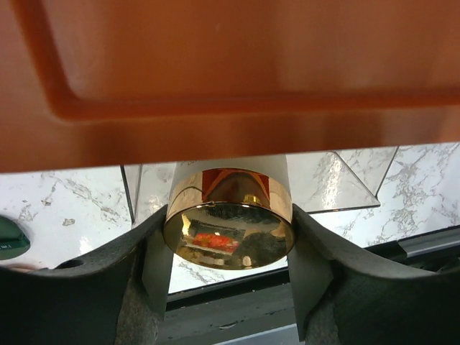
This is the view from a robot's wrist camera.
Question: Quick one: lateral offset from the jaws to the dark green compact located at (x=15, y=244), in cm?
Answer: left: 17.4cm

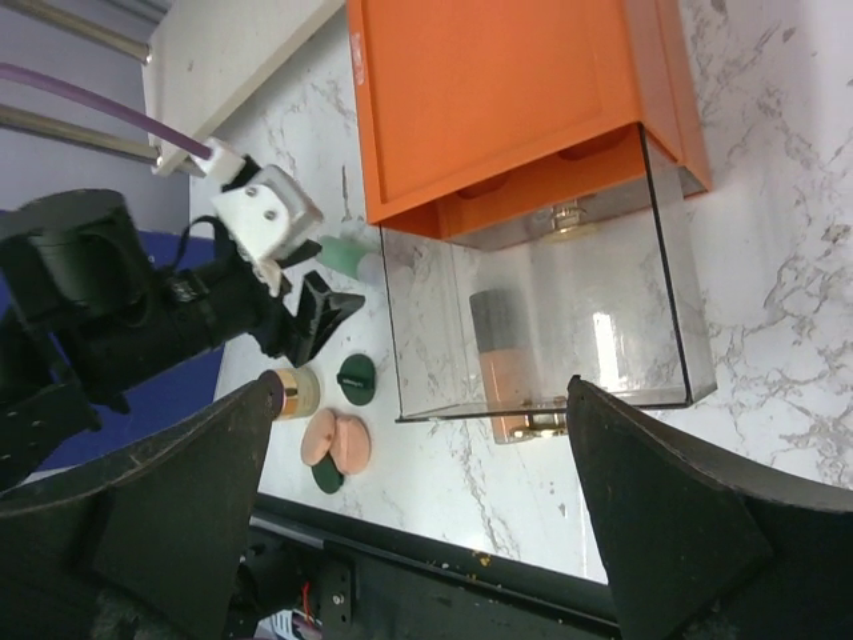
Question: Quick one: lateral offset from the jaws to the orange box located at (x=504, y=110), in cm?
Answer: right: 4.3cm

